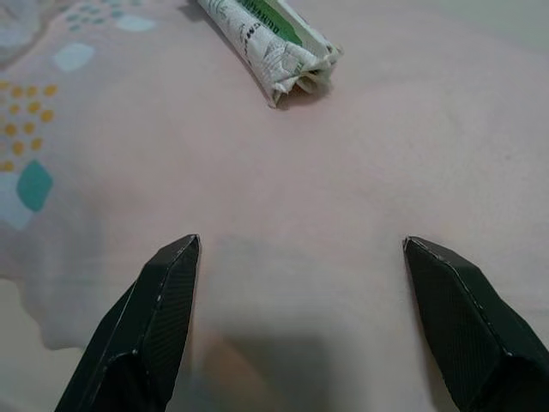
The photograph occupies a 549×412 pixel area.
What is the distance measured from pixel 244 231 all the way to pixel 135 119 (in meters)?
0.076

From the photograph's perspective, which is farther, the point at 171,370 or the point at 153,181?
the point at 153,181

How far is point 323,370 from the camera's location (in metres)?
0.094

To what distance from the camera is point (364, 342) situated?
0.095 meters

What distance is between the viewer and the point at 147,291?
77 millimetres

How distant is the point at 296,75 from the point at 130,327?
11.0 cm

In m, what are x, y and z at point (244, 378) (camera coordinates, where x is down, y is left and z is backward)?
(0.050, 0.008, -0.098)

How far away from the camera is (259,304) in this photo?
0.103m

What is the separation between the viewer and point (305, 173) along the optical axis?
128mm

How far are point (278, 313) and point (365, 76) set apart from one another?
0.107 m

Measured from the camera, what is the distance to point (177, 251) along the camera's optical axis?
9.4 cm

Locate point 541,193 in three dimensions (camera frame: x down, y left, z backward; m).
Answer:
(-0.002, -0.089, -0.114)

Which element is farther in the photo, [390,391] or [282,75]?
[282,75]

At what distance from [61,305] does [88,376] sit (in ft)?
0.280

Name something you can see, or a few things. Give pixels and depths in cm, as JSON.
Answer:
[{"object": "rolled packet", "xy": [265, 44], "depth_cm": 15.3}]

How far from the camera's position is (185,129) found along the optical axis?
14.6cm

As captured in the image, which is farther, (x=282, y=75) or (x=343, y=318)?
(x=282, y=75)

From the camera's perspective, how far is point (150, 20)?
7.87 inches
